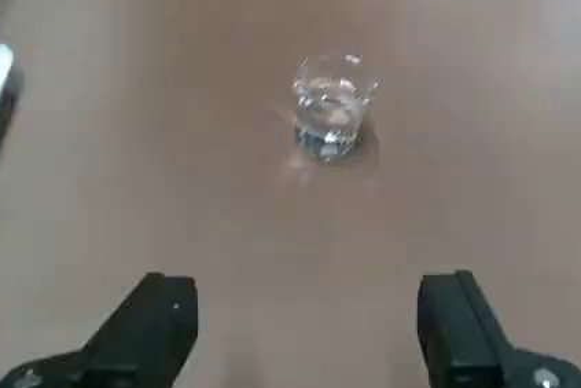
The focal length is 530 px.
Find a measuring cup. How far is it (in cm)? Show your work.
Location: (333, 105)
Opposite edges: (291, 93), (365, 115)
Size in the image = sqrt((365 - 291)^2 + (115 - 93)^2) = 77 px
Real size ≈ 5.5 cm
Distance = focal length * real size / size in the image = 530 * 5.5 / 77 = 37.9 cm
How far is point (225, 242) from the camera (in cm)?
31.3
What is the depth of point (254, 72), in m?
0.408
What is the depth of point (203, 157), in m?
0.348
